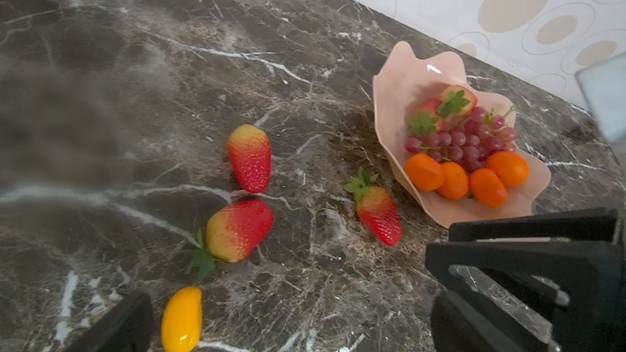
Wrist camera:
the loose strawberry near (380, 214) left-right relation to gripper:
right
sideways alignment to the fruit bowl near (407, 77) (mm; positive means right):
161
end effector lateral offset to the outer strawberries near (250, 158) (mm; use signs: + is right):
-33
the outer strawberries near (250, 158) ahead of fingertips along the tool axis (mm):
165
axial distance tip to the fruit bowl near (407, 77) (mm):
319
